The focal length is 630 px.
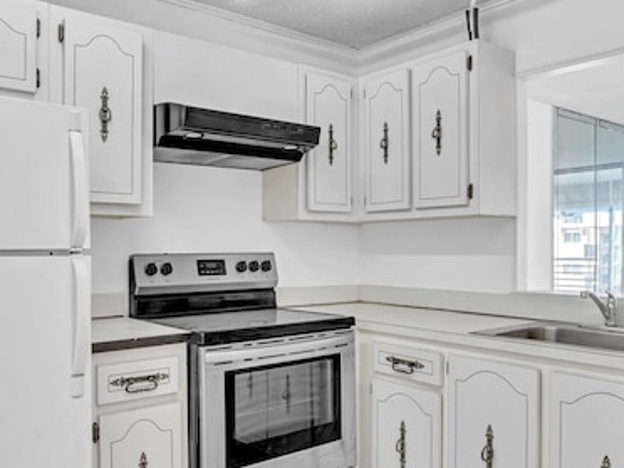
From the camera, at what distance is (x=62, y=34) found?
7.80 feet

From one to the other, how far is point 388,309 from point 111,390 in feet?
5.42

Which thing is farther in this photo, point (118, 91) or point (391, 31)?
point (391, 31)

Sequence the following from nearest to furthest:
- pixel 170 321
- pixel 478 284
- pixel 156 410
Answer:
pixel 156 410 → pixel 170 321 → pixel 478 284

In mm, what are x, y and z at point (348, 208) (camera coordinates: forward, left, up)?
(3393, -190, 129)

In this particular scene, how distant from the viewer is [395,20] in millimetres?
3406

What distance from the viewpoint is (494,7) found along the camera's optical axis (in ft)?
10.3

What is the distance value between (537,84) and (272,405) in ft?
6.58

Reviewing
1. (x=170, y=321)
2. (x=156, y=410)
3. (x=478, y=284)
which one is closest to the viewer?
(x=156, y=410)

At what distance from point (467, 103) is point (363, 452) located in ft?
5.42

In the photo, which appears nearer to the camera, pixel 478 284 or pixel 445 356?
pixel 445 356

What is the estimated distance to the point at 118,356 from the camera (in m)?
2.14

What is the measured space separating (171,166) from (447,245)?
1470 millimetres

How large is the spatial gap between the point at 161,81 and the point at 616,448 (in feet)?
7.41

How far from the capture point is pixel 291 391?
8.34 feet

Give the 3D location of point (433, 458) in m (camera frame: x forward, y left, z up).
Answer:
(2.51, -0.49, -0.91)

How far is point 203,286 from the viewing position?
9.91ft

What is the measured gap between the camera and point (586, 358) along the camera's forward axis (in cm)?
204

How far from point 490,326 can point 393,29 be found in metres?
1.74

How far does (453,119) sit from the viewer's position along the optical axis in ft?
9.68

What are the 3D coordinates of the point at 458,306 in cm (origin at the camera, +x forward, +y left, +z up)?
(324, -75, -37)

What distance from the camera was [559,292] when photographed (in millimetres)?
2900

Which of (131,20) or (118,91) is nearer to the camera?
(118,91)
